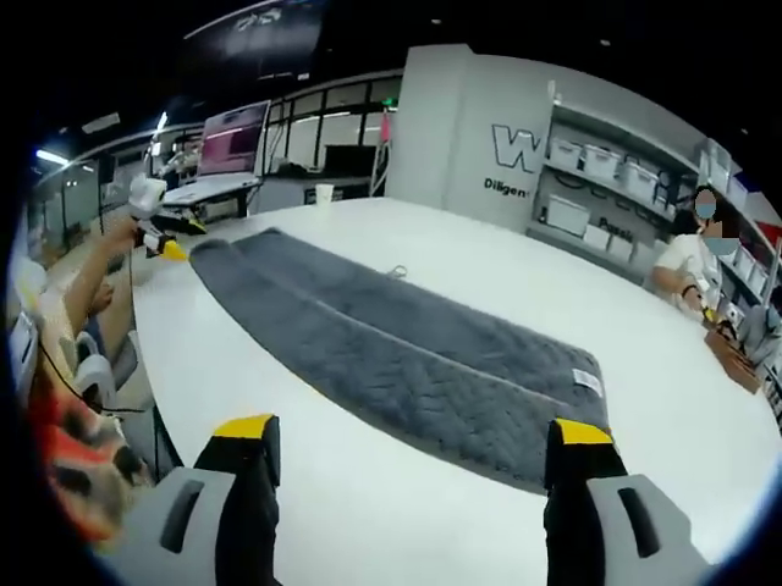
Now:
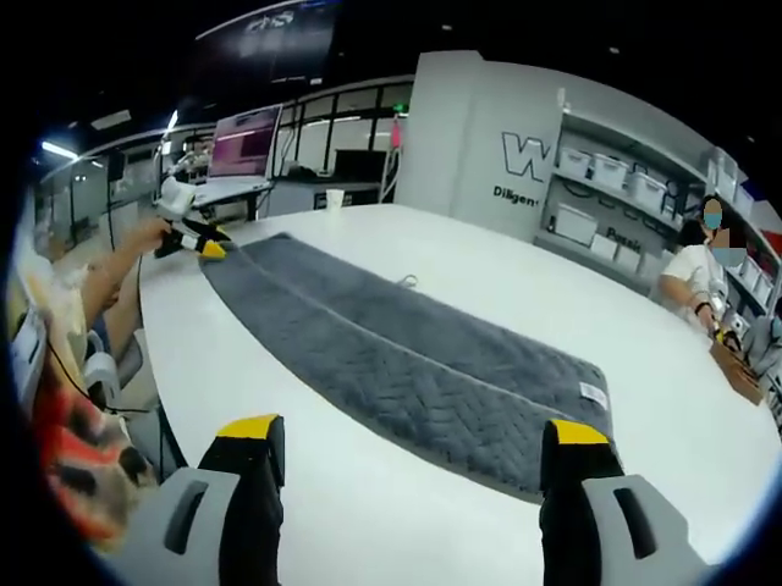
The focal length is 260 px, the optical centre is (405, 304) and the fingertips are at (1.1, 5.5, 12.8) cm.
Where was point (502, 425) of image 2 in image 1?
[495, 413]
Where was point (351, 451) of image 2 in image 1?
[342, 441]
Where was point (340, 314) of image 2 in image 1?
[329, 305]
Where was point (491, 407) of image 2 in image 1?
[483, 394]
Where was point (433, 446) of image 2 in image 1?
[424, 434]
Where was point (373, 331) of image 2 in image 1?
[362, 321]
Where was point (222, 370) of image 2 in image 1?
[215, 366]
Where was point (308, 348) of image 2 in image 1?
[298, 340]
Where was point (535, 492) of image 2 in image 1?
[531, 482]
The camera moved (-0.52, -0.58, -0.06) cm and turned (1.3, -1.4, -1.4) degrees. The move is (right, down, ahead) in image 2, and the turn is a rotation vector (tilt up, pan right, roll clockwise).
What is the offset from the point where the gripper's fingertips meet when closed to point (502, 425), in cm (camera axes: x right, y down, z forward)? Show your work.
Match in image 1: (495, 413)
Lens distortion: too large to triangulate
Estimated depth ≈ 20.8 cm
Right of the camera ≈ 9.0 cm
Down from the camera ≈ 11.2 cm
From the fingertips = (right, down, depth) − fingertips = (9.0, 11.2, 20.8) − (1.1, 5.5, 12.8) = (7.9, 5.7, 8.0) cm
Between the fingers? no
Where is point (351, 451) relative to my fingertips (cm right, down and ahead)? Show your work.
Match in image 1: (342, 441)
Lens distortion: too large to triangulate
Estimated depth ≈ 17.6 cm
Right of the camera ≈ -4.2 cm
Down from the camera ≈ 11.5 cm
From the fingertips = (right, down, depth) − fingertips = (-4.2, 11.5, 17.6) − (1.1, 5.5, 12.8) = (-5.3, 6.0, 4.8) cm
Between the fingers? no
